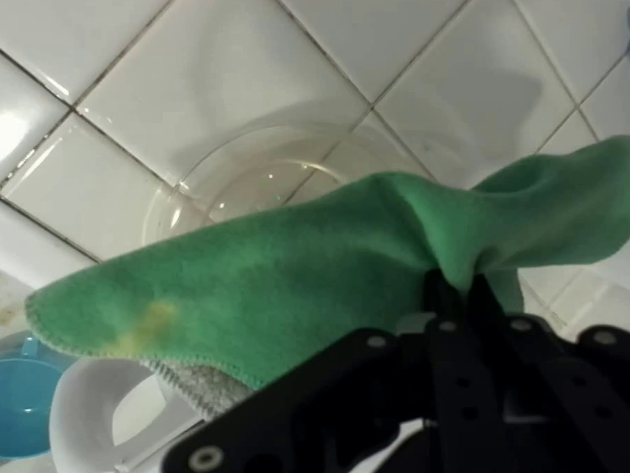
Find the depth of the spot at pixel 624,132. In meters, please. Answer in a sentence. That's 0.353 m.
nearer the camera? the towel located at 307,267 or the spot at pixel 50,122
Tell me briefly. The towel located at 307,267, it seems.
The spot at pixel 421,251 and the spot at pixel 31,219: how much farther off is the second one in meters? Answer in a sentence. I'd say 0.114 m.
